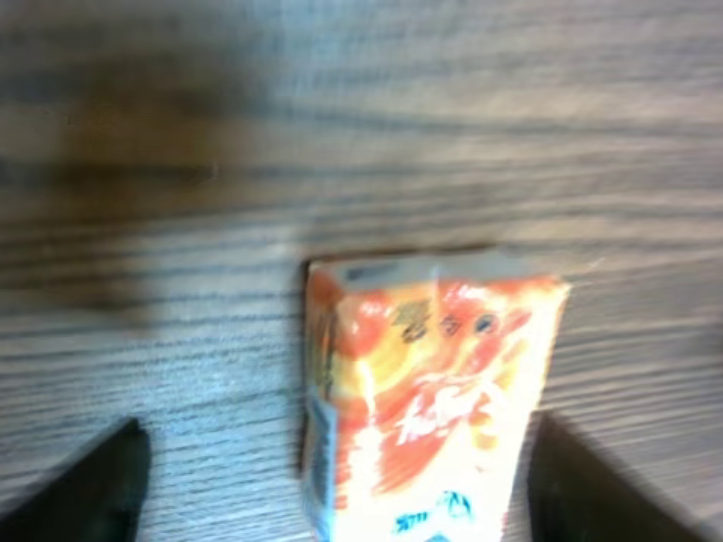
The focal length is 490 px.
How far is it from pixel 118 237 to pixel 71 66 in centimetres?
3.4

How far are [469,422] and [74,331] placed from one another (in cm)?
9.2

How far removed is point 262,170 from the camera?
0.342 feet

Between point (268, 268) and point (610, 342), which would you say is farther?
point (610, 342)

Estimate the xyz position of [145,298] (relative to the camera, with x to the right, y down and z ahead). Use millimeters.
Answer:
(-49, 6, 106)

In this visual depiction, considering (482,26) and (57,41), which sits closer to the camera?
(57,41)

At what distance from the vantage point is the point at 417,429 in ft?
0.36

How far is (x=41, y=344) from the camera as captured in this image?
0.10 m

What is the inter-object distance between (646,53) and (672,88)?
0.01m

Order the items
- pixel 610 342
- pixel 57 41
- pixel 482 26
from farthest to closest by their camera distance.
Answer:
1. pixel 610 342
2. pixel 482 26
3. pixel 57 41

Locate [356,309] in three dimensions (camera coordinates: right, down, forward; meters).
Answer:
(-0.001, 0.008, 0.097)

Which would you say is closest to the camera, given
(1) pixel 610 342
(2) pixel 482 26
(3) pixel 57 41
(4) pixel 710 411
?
(3) pixel 57 41

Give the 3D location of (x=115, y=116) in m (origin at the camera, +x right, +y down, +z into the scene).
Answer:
(-0.048, -0.030, 0.091)

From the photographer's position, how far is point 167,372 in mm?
115

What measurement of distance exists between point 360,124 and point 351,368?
52mm

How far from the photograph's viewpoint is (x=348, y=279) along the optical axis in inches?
4.09

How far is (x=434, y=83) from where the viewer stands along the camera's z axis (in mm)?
109

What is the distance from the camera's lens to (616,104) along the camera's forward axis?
127 mm

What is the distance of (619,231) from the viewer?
0.467 ft

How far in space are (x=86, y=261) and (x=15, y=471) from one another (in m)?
0.06

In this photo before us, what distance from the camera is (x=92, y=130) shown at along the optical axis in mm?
91

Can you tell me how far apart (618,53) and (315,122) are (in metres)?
0.07

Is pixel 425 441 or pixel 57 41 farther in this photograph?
pixel 425 441
